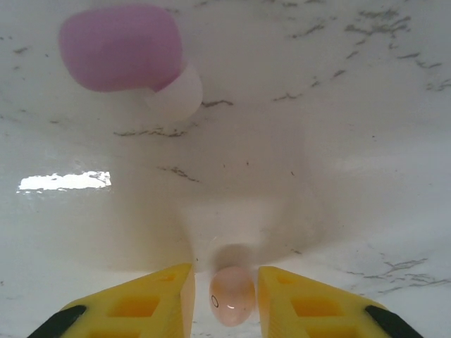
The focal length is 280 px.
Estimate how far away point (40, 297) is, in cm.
9.4
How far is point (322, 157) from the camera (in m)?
0.078
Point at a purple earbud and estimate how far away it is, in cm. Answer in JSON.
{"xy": [123, 49], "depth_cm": 4.5}
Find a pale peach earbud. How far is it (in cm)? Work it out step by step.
Pixel: (232, 297)
Edges: (209, 296), (255, 296)
Size in the image = 255 - 209 = 46 px
Physical size ≈ 1.6 cm
Depth = focal length * physical size / size in the image = 280 * 1.6 / 46 = 9.7 cm
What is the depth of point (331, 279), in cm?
10.9
